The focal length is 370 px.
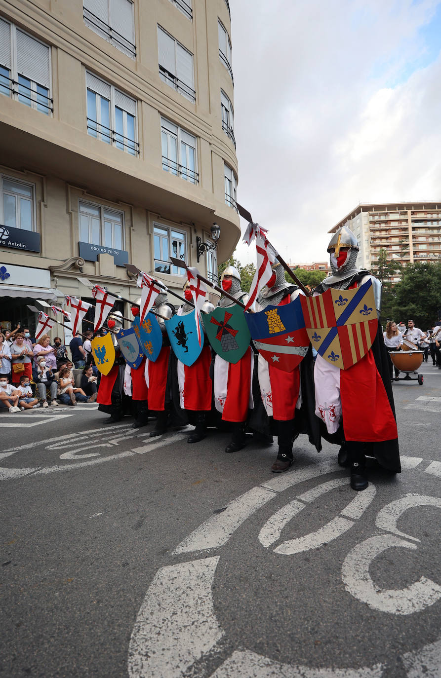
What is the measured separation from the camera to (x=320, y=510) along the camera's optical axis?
2.51 m

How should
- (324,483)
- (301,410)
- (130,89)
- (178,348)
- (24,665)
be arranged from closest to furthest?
(24,665), (324,483), (301,410), (178,348), (130,89)

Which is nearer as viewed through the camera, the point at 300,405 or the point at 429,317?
the point at 300,405

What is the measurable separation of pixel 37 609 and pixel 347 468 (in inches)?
102

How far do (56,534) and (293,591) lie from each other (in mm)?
1512

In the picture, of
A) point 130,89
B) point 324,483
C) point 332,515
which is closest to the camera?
point 332,515

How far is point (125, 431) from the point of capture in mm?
5379

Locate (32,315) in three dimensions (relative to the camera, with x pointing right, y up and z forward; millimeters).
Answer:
(-6152, 767, 12203)

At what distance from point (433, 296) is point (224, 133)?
34460 millimetres

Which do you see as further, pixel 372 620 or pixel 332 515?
pixel 332 515

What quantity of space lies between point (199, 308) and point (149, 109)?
1370 cm

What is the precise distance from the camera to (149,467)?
3637 mm

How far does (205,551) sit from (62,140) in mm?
12630

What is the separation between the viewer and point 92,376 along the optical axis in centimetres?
992

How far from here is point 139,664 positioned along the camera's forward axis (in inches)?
53.4

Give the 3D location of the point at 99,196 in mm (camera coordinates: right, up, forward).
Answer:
(-4422, 5207, 13641)

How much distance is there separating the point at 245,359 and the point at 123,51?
15.2 meters

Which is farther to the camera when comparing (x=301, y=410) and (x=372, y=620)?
(x=301, y=410)

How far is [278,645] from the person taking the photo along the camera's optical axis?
55.8 inches

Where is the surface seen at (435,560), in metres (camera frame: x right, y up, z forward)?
(1.10, -1.14, 1.91)

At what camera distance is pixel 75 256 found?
499 inches

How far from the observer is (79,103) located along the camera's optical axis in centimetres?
1221

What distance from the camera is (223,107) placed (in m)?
18.9
